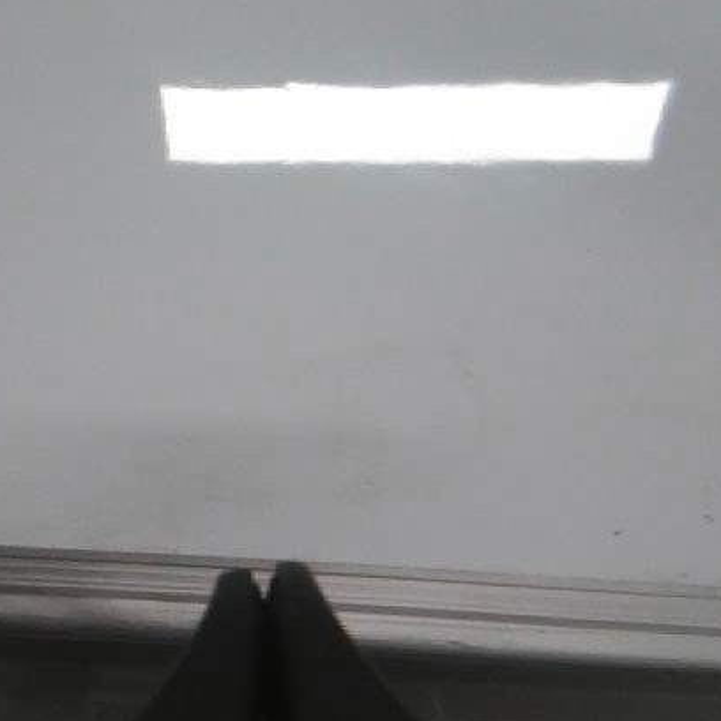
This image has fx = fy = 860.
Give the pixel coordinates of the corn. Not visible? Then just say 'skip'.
skip
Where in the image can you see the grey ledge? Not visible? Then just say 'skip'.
492,603
